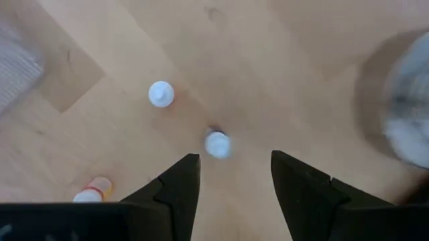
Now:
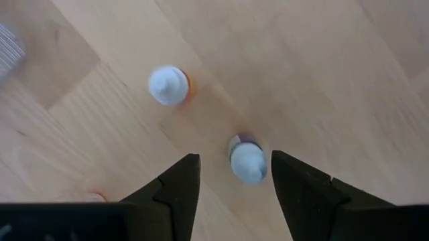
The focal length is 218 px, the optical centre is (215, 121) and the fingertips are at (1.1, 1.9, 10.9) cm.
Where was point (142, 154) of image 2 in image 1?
[139, 145]
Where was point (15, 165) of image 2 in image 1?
[35, 157]
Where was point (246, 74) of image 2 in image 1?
[213, 82]
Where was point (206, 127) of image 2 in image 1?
[186, 122]
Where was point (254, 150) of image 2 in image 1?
[221, 137]
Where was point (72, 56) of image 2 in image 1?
[81, 71]
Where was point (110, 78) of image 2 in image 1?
[112, 87]
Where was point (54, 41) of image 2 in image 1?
[66, 59]
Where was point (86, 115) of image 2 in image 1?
[93, 116]
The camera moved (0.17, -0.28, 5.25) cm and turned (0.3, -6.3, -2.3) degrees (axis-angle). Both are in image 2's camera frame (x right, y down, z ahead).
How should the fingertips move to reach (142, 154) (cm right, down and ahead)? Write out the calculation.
Match in image 1: (139, 145)
Lens distortion: small
With the camera's turn undone = (139, 145) rotated by (-0.3, 6.3, 2.3) degrees = (164, 143)
Parallax in x = 164 - 142 = 22 px
Pixels from centre = 164 - 215 = -51 px
Depth = (focal length × move right - pixels from centre × move ahead) / parallax = (218 × 0.17 - (-51) × 5.25) / 22 = (37.06 - (-267.75)) / 22 = 304.81 / 22 = 13.9 cm
Right of the camera = (x - centre x) × depth / focal length = (142 - 215) × 13.9 / 218 = -4.7 cm
Down from the camera = (y - centre y) × depth / focal length = (154 - 121) × 13.9 / 218 = 2.1 cm
From the fingertips = (right, down, depth) - fingertips = (-4.7, 2.1, 13.9) - (1.1, 1.9, 10.9) = (-5.8, 0.2, 3.0) cm
If I closed now, would that point be between the fingertips? no
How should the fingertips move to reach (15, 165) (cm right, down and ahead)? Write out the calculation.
Match in image 1: (35, 157)
Lens distortion: small
With the camera's turn undone = (35, 157) rotated by (-0.3, 6.3, 2.3) degrees = (71, 149)
Parallax in x = 71 - 15 = 56 px
Pixels from centre = 71 - 215 = -144 px
Depth = (focal length × move right - pixels from centre × move ahead) / parallax = (218 × 0.17 - (-144) × 5.25) / 56 = (37.06 - (-756)) / 56 = 793.06 / 56 = 14.2 cm
Right of the camera ≈ -13.2 cm
Down from the camera ≈ 2.9 cm
From the fingertips = (right, down, depth) - fingertips = (-13.2, 2.9, 14.2) - (1.1, 1.9, 10.9) = (-14.3, 1.0, 3.3) cm
If I closed now, would that point be between the fingertips? no
